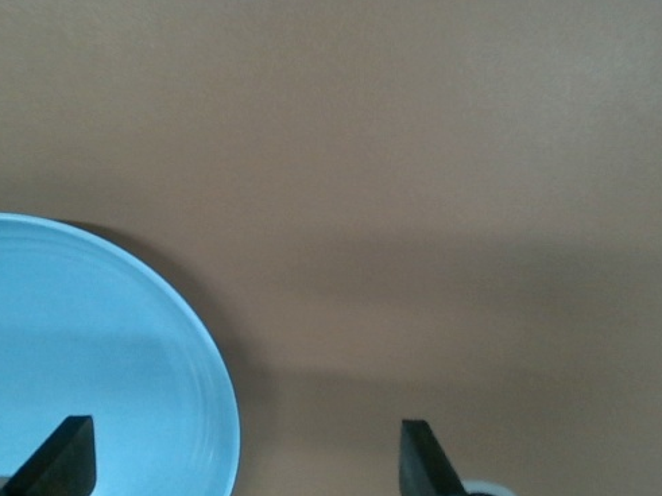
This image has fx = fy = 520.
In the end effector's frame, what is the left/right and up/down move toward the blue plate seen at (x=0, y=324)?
Left 0.121 m and up 0.012 m.
